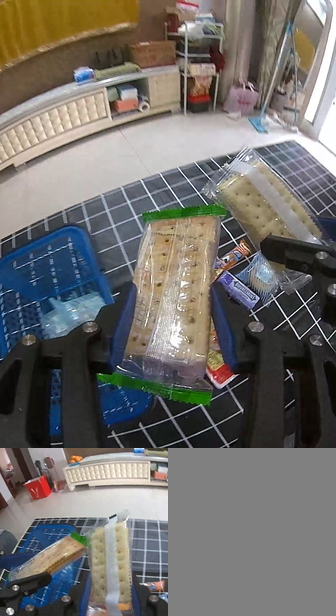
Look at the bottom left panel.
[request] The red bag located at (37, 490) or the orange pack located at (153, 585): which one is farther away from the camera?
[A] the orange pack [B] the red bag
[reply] B
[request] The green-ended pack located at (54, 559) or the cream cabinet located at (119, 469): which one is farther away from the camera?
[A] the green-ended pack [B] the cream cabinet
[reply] B
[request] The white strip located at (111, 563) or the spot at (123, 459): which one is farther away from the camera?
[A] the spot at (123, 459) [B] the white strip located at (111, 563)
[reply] A
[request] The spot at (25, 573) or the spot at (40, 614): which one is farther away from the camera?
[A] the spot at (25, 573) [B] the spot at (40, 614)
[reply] A
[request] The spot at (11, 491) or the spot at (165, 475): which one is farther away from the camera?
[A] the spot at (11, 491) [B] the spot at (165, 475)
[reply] A
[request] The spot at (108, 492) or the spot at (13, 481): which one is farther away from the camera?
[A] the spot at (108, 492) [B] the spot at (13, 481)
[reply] B
